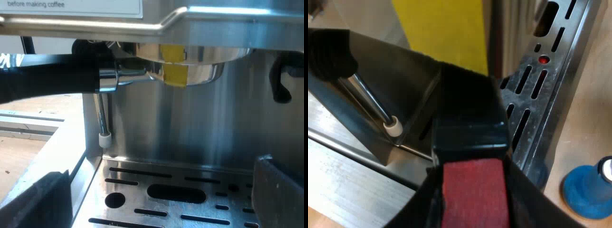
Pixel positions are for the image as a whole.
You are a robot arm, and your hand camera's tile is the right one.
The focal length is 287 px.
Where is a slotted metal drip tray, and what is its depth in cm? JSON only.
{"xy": [536, 85], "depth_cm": 27.6}
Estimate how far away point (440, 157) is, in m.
0.100
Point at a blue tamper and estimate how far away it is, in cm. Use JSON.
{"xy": [588, 187], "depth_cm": 24.7}
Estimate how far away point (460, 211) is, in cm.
9.2
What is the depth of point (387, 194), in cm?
24.2
